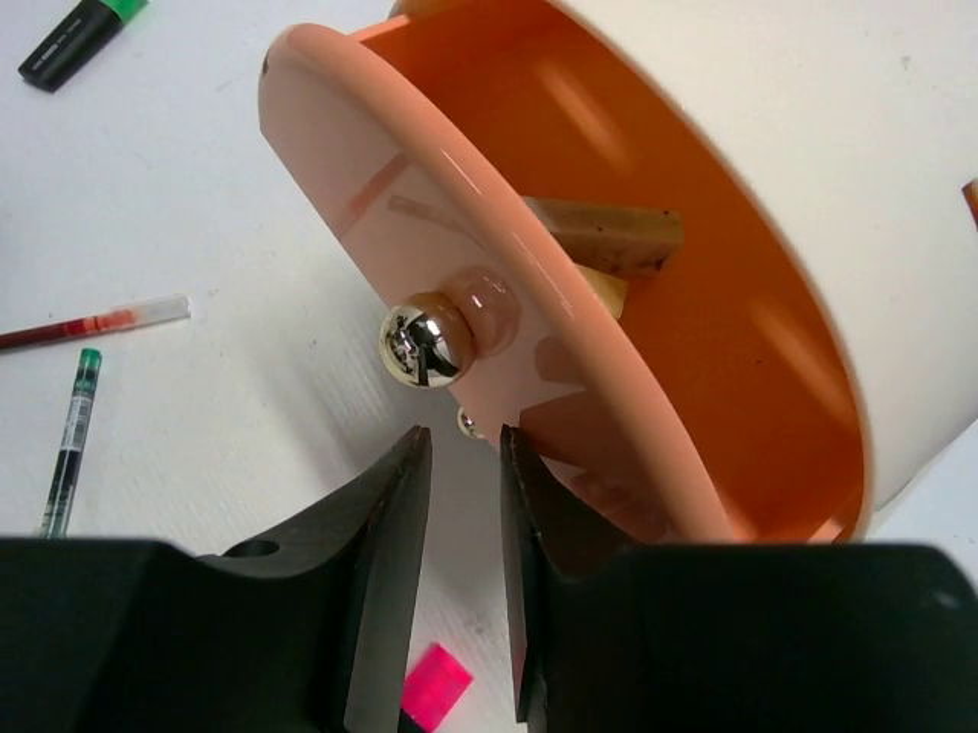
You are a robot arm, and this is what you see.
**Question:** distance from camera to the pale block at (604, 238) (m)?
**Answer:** Close to 0.174 metres.

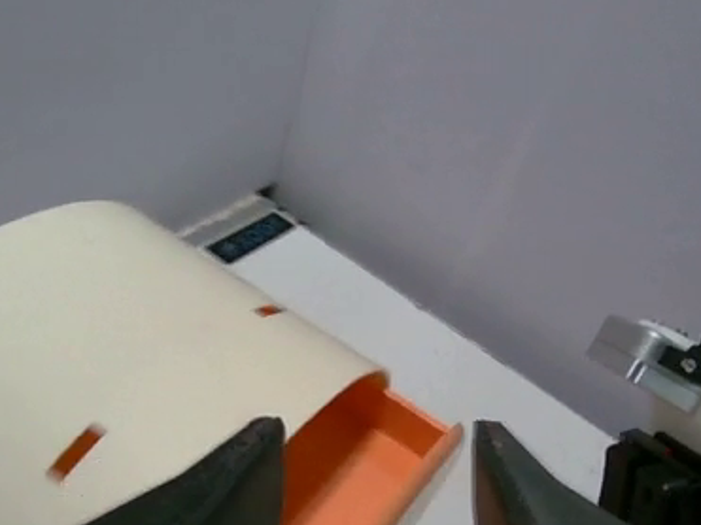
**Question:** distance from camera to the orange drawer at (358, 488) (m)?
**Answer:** Close to 0.374 metres.

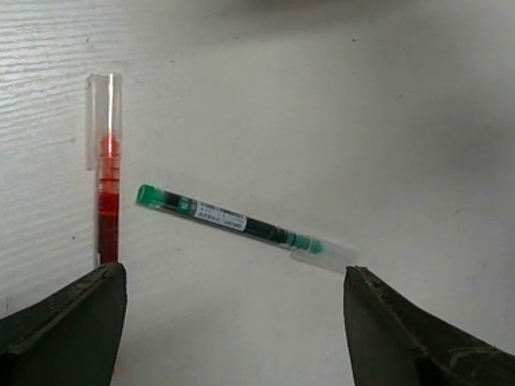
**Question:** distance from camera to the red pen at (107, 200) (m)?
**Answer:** Close to 0.243 metres.

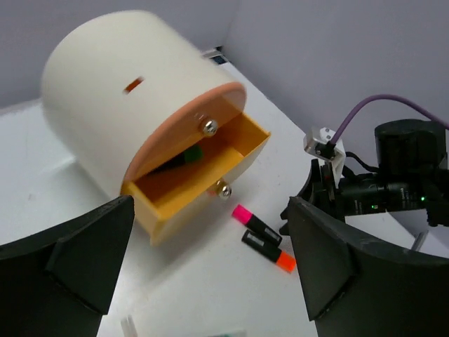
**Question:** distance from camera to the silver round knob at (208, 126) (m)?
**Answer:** Close to 0.327 metres.

